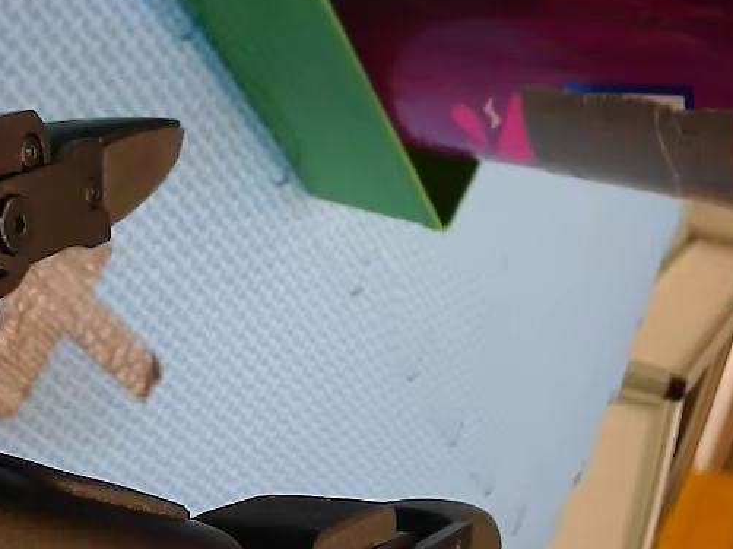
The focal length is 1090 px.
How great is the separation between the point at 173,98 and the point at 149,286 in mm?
48

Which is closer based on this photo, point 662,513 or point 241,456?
point 241,456

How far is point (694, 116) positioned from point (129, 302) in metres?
0.144

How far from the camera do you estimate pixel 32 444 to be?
0.800ft

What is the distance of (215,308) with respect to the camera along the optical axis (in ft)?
0.953

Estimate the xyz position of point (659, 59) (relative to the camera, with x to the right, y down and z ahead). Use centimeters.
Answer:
(6.2, -4.5, 21.3)

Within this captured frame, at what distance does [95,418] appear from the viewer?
260 mm

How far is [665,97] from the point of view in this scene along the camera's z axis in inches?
8.42

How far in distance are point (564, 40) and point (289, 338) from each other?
0.136m

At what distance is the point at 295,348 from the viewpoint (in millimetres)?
325

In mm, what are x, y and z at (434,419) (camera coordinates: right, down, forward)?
(26, 56, 409)

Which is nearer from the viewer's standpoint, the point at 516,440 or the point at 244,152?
the point at 244,152

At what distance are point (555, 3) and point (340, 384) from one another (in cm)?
16.5

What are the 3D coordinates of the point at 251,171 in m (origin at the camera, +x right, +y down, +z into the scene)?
(-0.031, -0.028, 0.291)

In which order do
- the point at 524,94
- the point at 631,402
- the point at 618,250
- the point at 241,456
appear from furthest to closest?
the point at 631,402 → the point at 618,250 → the point at 241,456 → the point at 524,94

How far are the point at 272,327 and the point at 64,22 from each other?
12.1 cm

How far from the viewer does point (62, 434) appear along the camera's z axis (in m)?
0.252

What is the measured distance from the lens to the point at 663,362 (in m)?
1.250

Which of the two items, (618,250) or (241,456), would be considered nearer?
(241,456)

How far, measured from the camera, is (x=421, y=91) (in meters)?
0.251

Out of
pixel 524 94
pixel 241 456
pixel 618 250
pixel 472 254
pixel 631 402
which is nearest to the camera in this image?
pixel 524 94

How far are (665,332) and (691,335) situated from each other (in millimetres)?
37

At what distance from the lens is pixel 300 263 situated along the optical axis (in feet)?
1.042
